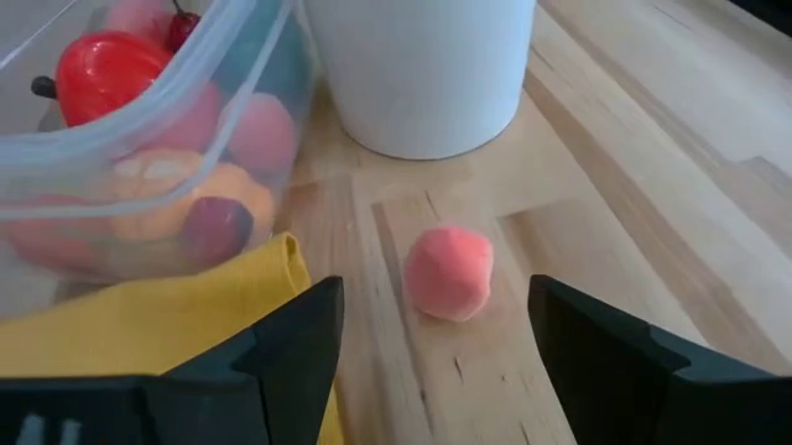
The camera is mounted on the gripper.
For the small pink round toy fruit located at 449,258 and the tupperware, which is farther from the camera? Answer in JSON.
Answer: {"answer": "small pink round toy fruit"}
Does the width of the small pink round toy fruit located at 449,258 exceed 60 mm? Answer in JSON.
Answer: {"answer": false}
